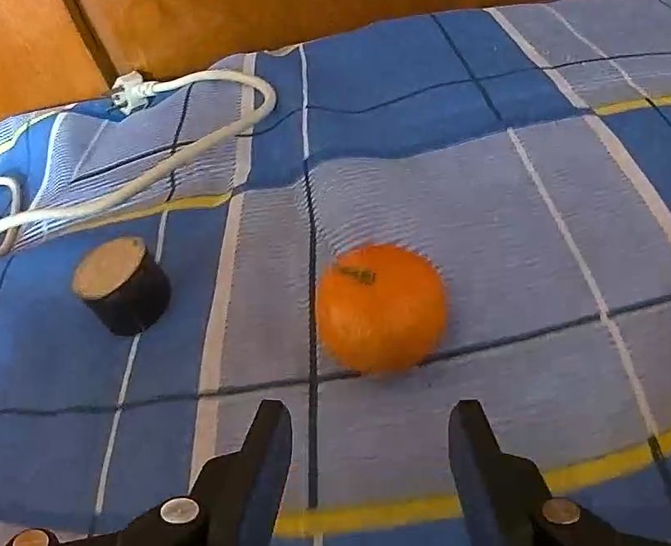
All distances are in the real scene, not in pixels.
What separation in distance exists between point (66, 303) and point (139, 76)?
220 millimetres

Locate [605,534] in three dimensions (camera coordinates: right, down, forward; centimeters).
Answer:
(4.1, 4.1, 6.3)

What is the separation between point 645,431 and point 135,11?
405mm

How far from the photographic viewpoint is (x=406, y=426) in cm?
14.1

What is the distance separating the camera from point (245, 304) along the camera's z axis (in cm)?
19.3

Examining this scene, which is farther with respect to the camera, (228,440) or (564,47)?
(564,47)

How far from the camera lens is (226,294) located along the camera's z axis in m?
0.199

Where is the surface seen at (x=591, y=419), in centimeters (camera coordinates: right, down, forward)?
(7.0, 4.1, 12.4)

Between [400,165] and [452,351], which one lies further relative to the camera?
[400,165]

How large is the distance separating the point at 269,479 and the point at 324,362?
0.237 feet

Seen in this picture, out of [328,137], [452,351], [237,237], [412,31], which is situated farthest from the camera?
[412,31]

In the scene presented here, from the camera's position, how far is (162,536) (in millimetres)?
70

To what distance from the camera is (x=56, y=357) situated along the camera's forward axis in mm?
201

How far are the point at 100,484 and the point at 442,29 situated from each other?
0.310m

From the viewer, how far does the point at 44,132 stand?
350 mm

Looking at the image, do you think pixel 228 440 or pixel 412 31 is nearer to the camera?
pixel 228 440

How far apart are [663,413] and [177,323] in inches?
6.85

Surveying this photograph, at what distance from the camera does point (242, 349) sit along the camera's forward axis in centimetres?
17.8

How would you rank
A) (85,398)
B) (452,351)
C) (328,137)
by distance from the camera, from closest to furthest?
1. (452,351)
2. (85,398)
3. (328,137)

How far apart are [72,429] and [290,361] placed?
0.093 metres

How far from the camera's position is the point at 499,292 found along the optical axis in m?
0.163

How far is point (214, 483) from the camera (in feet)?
0.287

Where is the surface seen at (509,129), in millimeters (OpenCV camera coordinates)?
(79, -66, 218)
